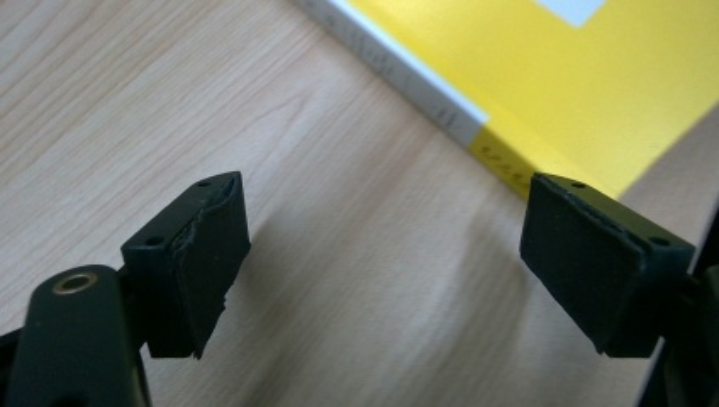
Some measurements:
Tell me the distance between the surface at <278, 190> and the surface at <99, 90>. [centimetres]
7.1 cm

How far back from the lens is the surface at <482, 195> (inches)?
4.5 in

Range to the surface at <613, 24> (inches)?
4.1 in

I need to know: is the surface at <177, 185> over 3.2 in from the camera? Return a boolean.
true

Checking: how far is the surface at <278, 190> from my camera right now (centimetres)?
11.2 cm

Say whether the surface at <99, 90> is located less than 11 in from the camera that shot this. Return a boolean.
true

